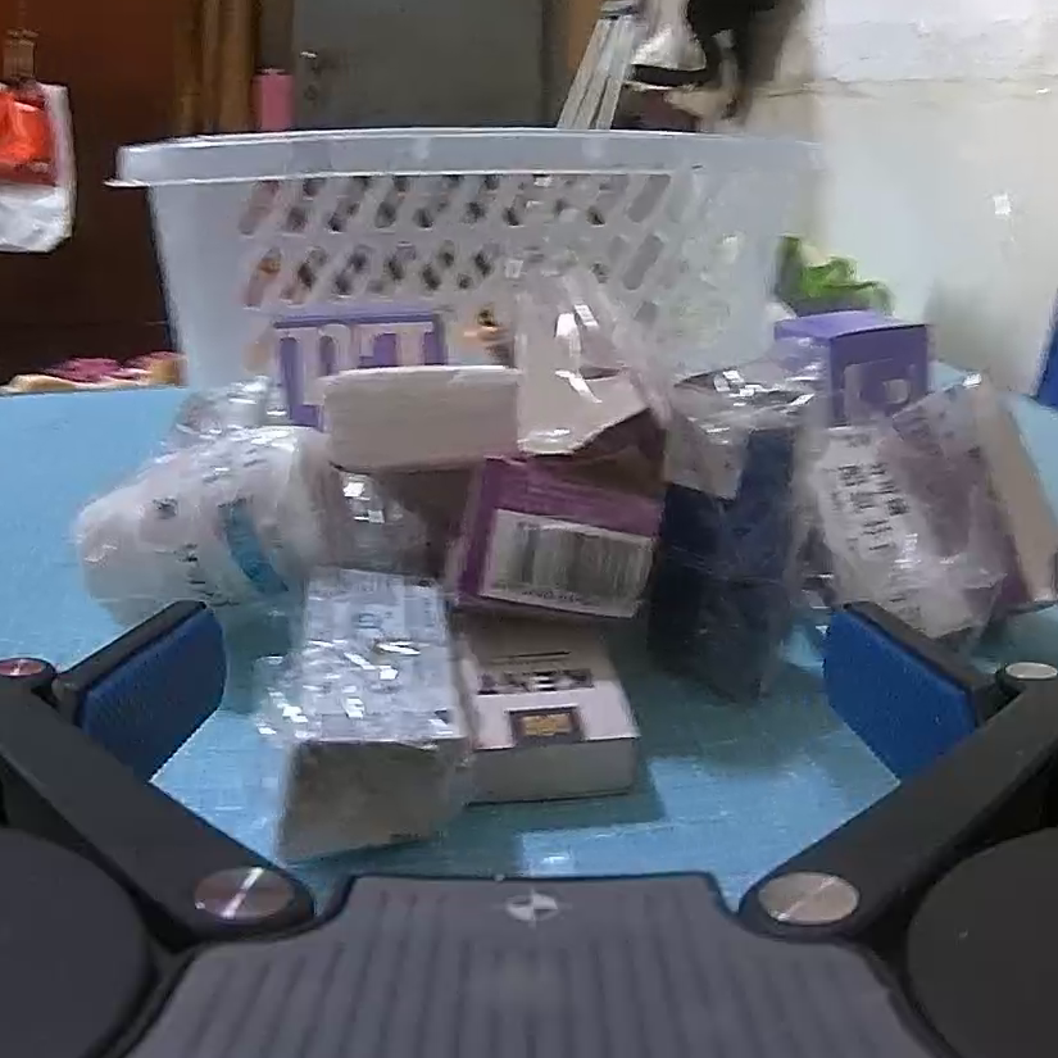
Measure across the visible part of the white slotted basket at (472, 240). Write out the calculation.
Physical span ≈ 24.7 cm
Edge pixels: (160, 258), (777, 250)
Span in the image = √((777 − 160)² + (258 − 250)²) = 617 px
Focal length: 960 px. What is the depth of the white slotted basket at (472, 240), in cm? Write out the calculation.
Depth = focal length × physical span / span in the image = 960 × 24.7 / 617 = 38.4 cm
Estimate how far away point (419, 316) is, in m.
0.309
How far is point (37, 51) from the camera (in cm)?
212.7
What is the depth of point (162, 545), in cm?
22.3
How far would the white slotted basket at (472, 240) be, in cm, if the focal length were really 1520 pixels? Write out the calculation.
Depth = focal length × physical span / span in the image = 1520 × 24.7 / 617 = 60.8 cm
